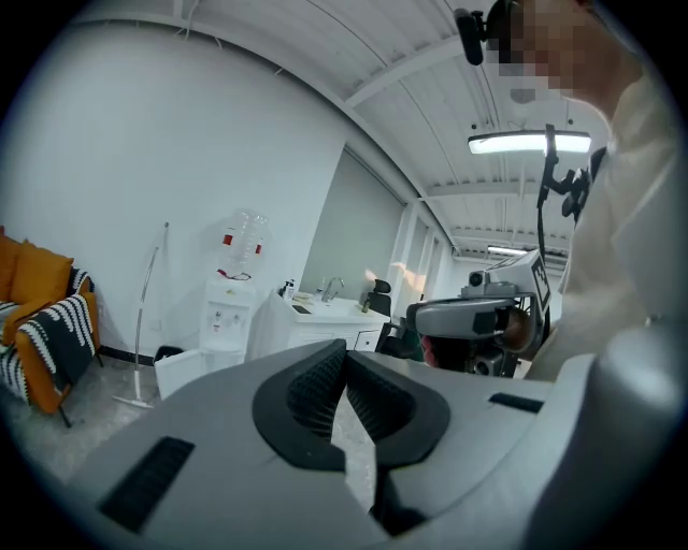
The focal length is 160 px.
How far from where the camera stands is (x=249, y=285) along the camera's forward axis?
0.989 meters

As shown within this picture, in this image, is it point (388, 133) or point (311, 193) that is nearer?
point (311, 193)

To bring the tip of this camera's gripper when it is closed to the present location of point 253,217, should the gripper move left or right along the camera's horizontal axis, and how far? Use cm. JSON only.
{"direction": "left", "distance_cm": 57.9}

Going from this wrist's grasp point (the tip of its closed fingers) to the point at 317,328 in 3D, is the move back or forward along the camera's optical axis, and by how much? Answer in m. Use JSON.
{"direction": "forward", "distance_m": 0.928}

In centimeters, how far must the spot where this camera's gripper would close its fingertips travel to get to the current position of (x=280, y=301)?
113.8

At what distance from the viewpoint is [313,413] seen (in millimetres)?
66

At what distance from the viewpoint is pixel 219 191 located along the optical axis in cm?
90.5

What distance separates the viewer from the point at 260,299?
48.14 inches

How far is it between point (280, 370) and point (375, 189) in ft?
8.055

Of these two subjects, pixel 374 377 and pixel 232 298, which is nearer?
pixel 374 377

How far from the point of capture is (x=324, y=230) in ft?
5.504

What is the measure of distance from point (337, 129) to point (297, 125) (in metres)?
0.471

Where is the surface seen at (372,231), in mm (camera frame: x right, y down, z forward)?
(389, -564, 2216)

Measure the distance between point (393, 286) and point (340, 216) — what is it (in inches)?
55.70

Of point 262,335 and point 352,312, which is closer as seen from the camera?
point 262,335

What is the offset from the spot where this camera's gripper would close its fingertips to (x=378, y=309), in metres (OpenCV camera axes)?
(0.445, 0.454, 1.982)

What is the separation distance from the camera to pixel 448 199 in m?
2.584

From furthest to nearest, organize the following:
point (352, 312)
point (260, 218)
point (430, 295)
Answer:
point (430, 295), point (352, 312), point (260, 218)

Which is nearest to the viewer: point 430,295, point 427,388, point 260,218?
point 427,388

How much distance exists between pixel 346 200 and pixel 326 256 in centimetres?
71.7

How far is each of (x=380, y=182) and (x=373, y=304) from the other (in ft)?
5.754

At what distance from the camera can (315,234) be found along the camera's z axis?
1613mm

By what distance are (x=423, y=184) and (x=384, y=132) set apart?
1.126m

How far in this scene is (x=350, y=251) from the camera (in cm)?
198.9

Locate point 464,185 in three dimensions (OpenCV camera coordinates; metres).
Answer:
(1.879, -1.355, 2.022)

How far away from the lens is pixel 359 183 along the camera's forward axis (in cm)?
192.5

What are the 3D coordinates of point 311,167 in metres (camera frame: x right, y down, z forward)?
(-0.304, -0.954, 1.313)
